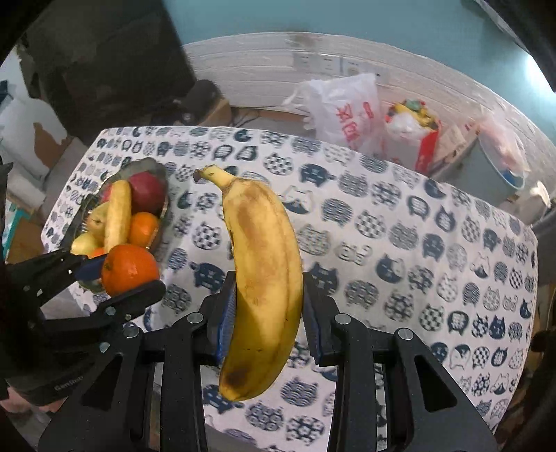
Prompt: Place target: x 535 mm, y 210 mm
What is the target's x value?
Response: 535 mm

Prompt: In this image, which is closer: the spot located at (263, 278) or the red bag located at (417, 136)?
Response: the spot located at (263, 278)

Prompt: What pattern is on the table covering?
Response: Grey and dark cat faces on white

Prompt: Camera-to-spot at (314, 71) range? Answer in centimeters. A rough figure will do.
Response: roughly 61 cm

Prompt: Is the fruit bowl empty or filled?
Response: Filled with fruit

Prompt: Of the two, the orange located at (129, 267) and the bowl located at (152, 167), which one is farther back?
Response: the bowl

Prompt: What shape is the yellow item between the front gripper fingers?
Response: It is long and rounded, with a narrow stem at the top and a wider lower part.

